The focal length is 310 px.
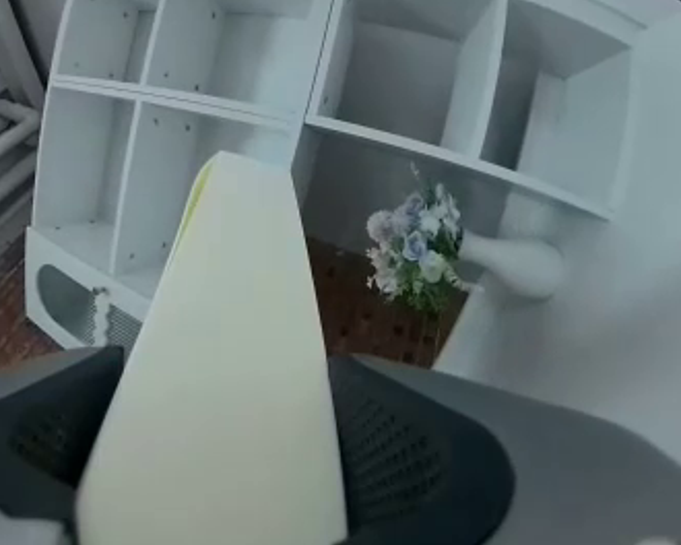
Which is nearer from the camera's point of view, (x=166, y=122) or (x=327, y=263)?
(x=166, y=122)

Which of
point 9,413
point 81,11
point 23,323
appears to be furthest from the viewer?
point 23,323

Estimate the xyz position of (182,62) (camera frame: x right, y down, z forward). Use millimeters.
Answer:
(-302, -432, 487)

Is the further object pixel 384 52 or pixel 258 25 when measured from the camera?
pixel 384 52

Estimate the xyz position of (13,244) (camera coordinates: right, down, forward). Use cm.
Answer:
(-140.9, -4.2, 88.0)

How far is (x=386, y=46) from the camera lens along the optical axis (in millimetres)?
639

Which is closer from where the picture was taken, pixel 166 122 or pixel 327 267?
pixel 166 122

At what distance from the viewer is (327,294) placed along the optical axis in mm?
1160

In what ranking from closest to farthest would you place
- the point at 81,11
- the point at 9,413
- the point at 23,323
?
the point at 9,413 < the point at 81,11 < the point at 23,323

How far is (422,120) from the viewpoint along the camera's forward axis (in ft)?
2.530

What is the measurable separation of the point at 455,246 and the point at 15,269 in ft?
5.015

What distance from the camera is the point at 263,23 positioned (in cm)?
56.6

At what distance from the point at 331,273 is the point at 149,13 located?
106.4 cm

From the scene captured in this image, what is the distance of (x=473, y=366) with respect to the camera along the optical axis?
2.383ft

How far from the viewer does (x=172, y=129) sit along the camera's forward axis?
1.799 ft

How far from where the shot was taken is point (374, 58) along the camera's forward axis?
26.17 inches

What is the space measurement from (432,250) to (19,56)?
5.543ft

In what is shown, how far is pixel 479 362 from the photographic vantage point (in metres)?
0.715

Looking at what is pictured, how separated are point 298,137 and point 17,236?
144.7 cm

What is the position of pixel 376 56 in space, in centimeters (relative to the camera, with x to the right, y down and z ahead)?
(11.9, -50.0, 66.1)

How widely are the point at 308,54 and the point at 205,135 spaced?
0.396 meters

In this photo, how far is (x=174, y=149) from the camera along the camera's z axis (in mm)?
590

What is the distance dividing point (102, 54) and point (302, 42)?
52.8 cm
